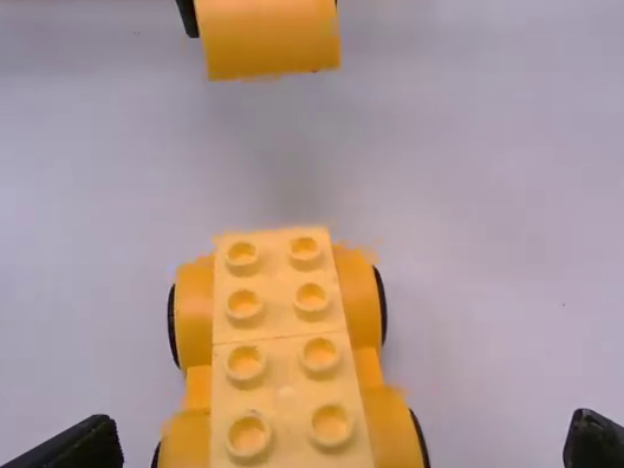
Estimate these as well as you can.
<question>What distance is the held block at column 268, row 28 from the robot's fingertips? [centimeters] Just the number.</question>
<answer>9.5</answer>
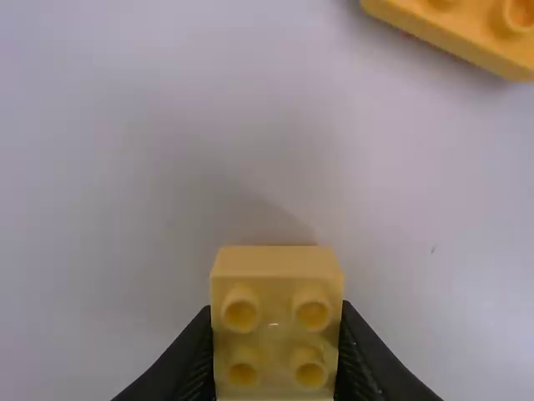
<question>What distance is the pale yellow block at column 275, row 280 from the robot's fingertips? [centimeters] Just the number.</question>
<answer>2.3</answer>
